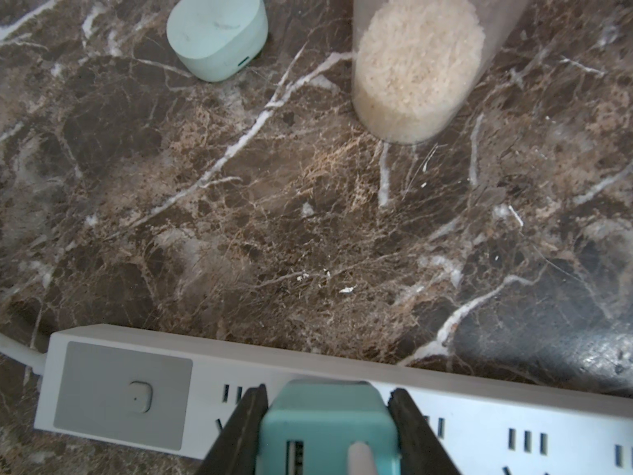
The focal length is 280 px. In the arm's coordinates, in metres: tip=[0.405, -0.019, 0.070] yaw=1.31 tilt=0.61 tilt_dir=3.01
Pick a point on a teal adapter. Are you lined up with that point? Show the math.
Teal adapter: pixel (326, 425)
Spot straight below the gripper: (326, 401)
Gap right in the image ≈ 0.003 m
Gap up in the image ≈ 0.001 m
Image right, in the arm's axes = (cos(yaw), sin(yaw)) = (cos(1.31), sin(1.31)) = (0.258, 0.966)
Image up, in the arm's axes = (-sin(yaw), cos(yaw)) = (-0.966, 0.258)
Move = gap right × image right + gap up × image up = 0.003 × (0.258, 0.966) + 0.001 × (-0.966, 0.258) = (0.000, 0.003) m
Target = tip + move = (0.405, -0.019) + (0.000, 0.003) = (0.405, -0.016) m
Length of the move = √(0.000² + 0.003²) = 0.003 m
Lined up (within 0.02 m)? 0.003 < 0.02, so yes
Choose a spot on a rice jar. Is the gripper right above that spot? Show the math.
Rice jar: pixel (416, 72)
Spot straight below the gripper: (326, 401)
Gap right in the image ≈ 0.040 m
Gap up in the image ≈ 0.121 m
Image right, in the arm's axes = (cos(yaw), sin(yaw)) = (cos(1.31), sin(1.31)) = (0.258, 0.966)
Image up, in the arm's axes = (-sin(yaw), cos(yaw)) = (-0.966, 0.258)
Move = gap right × image right + gap up × image up = 0.040 × (0.258, 0.966) + 0.121 × (-0.966, 0.258) = (-0.107, 0.070) m
Target = tip + move = (0.405, -0.019) + (-0.107, 0.070) = (0.298, 0.051) m
Length of the move = √((-0.107)² + 0.070²) = 0.128 m
Lined up (within 0.02 m)? 0.128 ≥ 0.02, so no
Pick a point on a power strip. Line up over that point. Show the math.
Power strip: pixel (533, 413)
Spot straight below the gripper: (326, 401)
Gap right in the image ≈ 0.086 m
Gap up in the image ≈ -0.014 m
Image right, in the arm's axes = (cos(yaw), sin(yaw)) = (cos(1.31), sin(1.31)) = (0.258, 0.966)
Image up, in the arm's axes = (-sin(yaw), cos(yaw)) = (-0.966, 0.258)
Move = gap right × image right + gap up × image up = 0.086 × (0.258, 0.966) + (-0.014) × (-0.966, 0.258) = (0.036, 0.079) m
Target = tip + move = (0.405, -0.019) + (0.036, 0.079) = (0.441, 0.060) m
Length of the move = √(0.036² + 0.079²) = 0.087 m
Lined up before moving (within 0.02 m)? 0.087 ≥ 0.02, so no
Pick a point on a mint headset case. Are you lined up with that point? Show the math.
Mint headset case: pixel (217, 37)
Spot straight below the gripper: (326, 401)
Gap right in the image ≈ -0.062 m
Gap up in the image ≈ 0.166 m
Image right, in the arm's axes = (cos(yaw), sin(yaw)) = (cos(1.31), sin(1.31)) = (0.258, 0.966)
Image up, in the arm's axes = (-sin(yaw), cos(yaw)) = (-0.966, 0.258)
Move = gap right × image right + gap up × image up = -0.062 × (0.258, 0.966) + 0.166 × (-0.966, 0.258) = (-0.176, -0.017) m
Target = tip + move = (0.405, -0.019) + (-0.176, -0.017) = (0.229, -0.036) m
Length of the move = √((-0.176)² + (-0.017)²) = 0.177 m
Lined up (within 0.02 m)? 0.177 ≥ 0.02, so no
